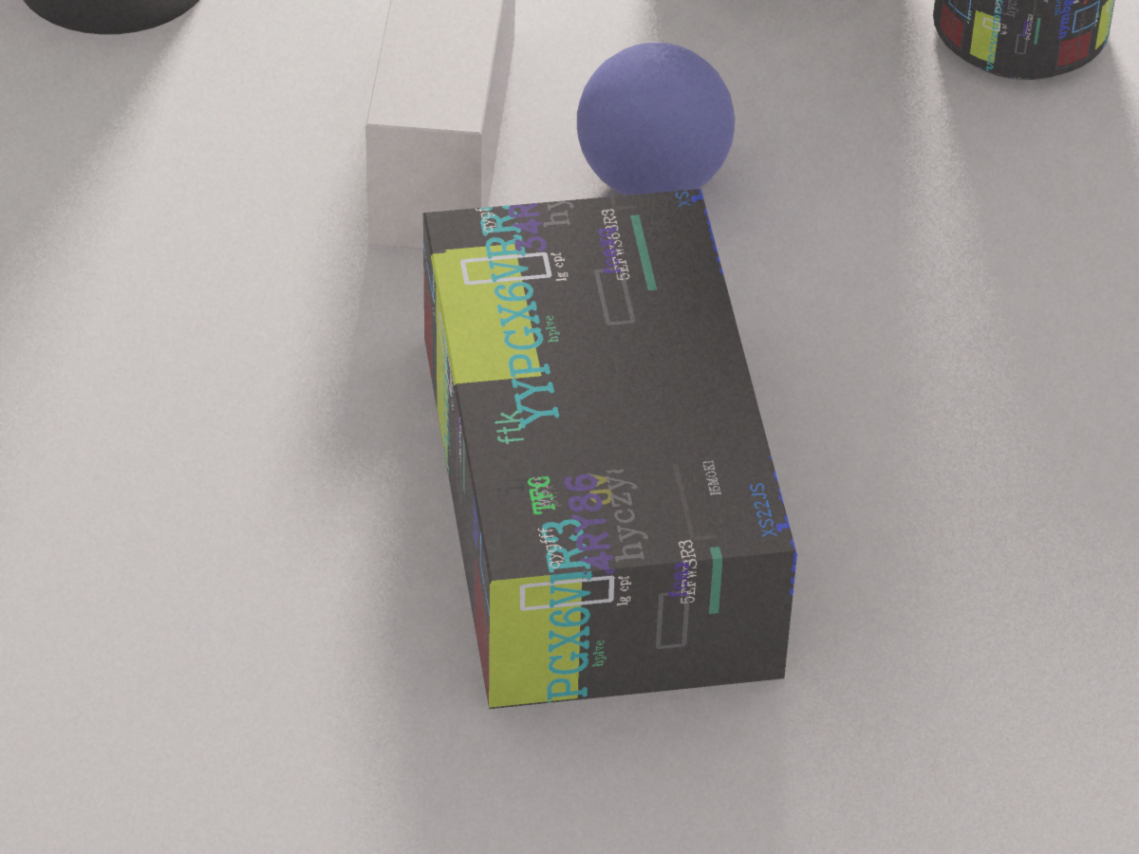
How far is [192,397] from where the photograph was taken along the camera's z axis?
1194 millimetres

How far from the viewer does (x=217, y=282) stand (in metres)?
1.234

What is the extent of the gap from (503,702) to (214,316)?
203 millimetres

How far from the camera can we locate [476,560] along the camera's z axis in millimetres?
1097

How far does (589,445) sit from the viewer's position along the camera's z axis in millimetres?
1099

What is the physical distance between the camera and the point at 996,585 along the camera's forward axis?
3.748ft

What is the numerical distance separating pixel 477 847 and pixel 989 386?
0.866 ft

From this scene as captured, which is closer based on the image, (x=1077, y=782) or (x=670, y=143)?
(x=1077, y=782)

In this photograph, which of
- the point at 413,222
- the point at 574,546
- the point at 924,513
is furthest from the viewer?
the point at 413,222

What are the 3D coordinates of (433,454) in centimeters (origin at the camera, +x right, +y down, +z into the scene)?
(-4.6, 0.9, 117.8)

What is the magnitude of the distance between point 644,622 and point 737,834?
0.232 feet

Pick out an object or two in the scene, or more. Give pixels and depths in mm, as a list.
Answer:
- block [435,112]: 1213 mm
- box [604,450]: 1097 mm

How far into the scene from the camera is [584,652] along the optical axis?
1088 millimetres

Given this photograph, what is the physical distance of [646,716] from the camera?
3.613 ft

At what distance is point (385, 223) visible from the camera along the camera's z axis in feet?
4.068

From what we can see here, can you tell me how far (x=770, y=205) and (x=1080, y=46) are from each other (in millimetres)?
139

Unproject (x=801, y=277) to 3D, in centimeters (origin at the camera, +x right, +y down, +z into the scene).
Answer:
(8.2, -5.3, 124.2)

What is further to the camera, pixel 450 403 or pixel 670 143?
pixel 670 143
